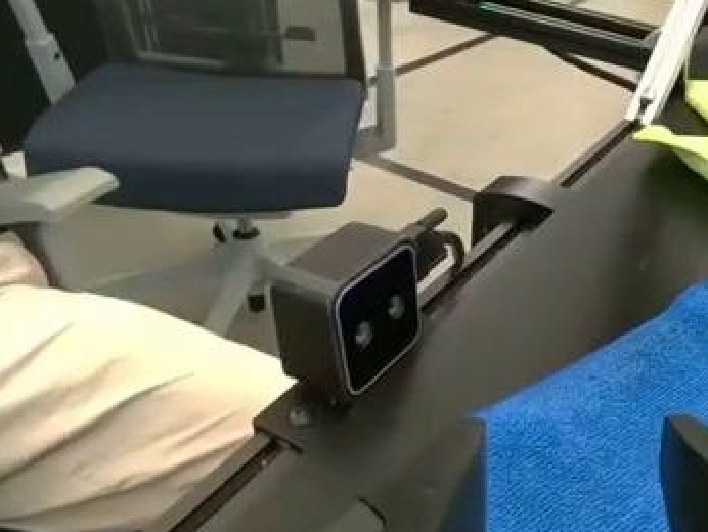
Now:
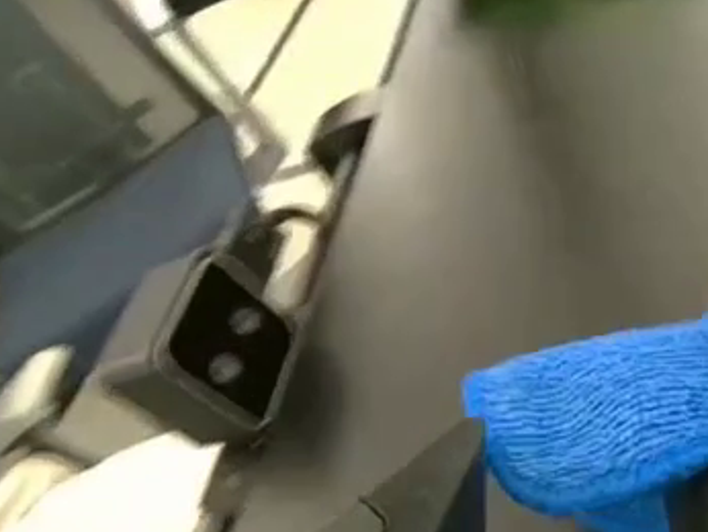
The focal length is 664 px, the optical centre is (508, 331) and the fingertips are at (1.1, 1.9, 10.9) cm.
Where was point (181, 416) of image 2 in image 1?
[299, 345]
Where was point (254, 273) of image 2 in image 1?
[417, 271]
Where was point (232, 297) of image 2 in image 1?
[403, 283]
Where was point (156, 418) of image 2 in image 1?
[277, 337]
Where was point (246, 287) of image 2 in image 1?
[413, 281]
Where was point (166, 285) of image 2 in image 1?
[367, 243]
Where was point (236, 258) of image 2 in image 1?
[412, 252]
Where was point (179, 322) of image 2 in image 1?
[363, 279]
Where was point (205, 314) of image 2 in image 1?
[380, 284]
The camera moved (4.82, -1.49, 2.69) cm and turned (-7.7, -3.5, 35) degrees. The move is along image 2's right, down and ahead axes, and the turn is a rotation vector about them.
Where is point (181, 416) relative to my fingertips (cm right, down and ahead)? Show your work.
In image 1: (299, 345)
Lens distortion: small
With the camera's turn undone = (299, 345) rotated by (7.7, 3.5, -35) degrees = (360, 365)
Shift in x = 360 - 181 = 179 px
Pixels from centre = 360 - 508 = -148 px
Depth = (focal length * move right - pixels from centre * move ahead) / shift = (664 * 4.82 - (-148) * 2.69) / 179 = (3200.48 - (-398.12)) / 179 = 3598.6 / 179 = 20.1 cm
Right of the camera = (x - centre x) * depth / focal length = (181 - 508) * 20.1 / 664 = -9.9 cm
Down from the camera = (y - centre y) * depth / focal length = (416 - 331) * 20.1 / 664 = 2.6 cm
Offset = (right, down, depth) - fingertips = (-9.9, 2.6, 20.1) - (1.1, 1.9, 10.9) = (-11.0, 0.7, 9.2) cm
Between the fingers? no
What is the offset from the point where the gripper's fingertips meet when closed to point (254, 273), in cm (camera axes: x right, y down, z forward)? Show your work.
In image 1: (417, 271)
Lens distortion: small
With the camera's turn undone = (417, 271) rotated by (7.7, 3.5, -35) degrees = (410, 238)
Shift in x = 410 - 254 = 156 px
Pixels from centre = 410 - 508 = -98 px
Depth = (focal length * move right - pixels from centre * move ahead) / shift = (664 * 4.82 - (-98) * 2.69) / 156 = (3200.48 - (-263.62)) / 156 = 3464.1 / 156 = 22.2 cm
Right of the camera = (x - centre x) * depth / focal length = (254 - 508) * 22.2 / 664 = -8.5 cm
Down from the camera = (y - centre y) * depth / focal length = (273 - 331) * 22.2 / 664 = -1.9 cm
Offset = (right, down, depth) - fingertips = (-8.5, -1.9, 22.2) - (1.1, 1.9, 10.9) = (-9.6, -3.8, 11.3) cm
Between the fingers? no
